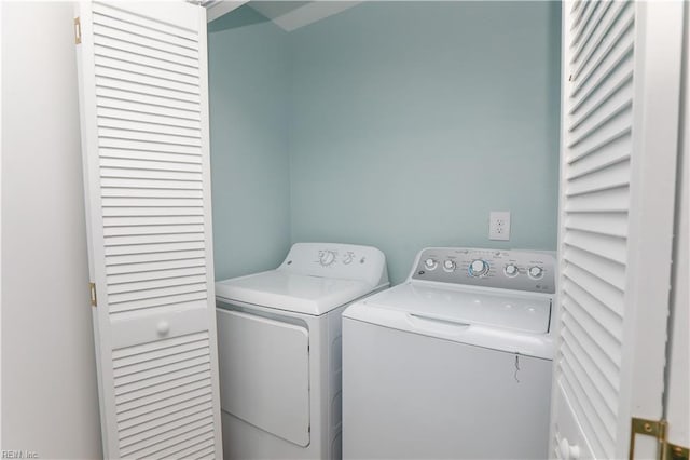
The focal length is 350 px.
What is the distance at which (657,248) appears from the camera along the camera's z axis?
1.49ft

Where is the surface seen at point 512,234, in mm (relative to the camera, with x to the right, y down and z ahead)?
(791, 23, 1656)

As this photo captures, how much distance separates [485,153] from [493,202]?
24 cm

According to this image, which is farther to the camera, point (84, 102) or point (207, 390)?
point (207, 390)

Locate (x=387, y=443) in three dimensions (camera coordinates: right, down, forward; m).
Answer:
(0.15, 0.77, 1.27)

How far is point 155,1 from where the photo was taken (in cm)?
119

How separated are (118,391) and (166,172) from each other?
30.2 inches

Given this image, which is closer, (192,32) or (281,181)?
(192,32)

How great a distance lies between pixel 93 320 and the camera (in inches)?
47.9

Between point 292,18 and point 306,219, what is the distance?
1247mm

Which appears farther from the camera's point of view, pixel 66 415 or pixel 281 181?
pixel 281 181

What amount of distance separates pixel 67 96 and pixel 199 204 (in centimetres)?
56

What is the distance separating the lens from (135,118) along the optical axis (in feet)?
3.85

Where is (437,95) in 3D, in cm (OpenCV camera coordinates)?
(48, -69, 181)

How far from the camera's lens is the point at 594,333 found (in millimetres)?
625

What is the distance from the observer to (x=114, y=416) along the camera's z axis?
1181 mm

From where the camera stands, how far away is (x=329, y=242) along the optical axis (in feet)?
7.22

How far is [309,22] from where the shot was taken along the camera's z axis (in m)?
2.20

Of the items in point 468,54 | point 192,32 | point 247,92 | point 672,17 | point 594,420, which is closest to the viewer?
point 672,17

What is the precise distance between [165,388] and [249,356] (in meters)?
0.36

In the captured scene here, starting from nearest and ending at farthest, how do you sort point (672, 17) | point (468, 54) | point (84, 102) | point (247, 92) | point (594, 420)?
point (672, 17) < point (594, 420) < point (84, 102) < point (468, 54) < point (247, 92)

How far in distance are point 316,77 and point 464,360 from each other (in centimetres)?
185

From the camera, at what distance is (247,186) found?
206 centimetres
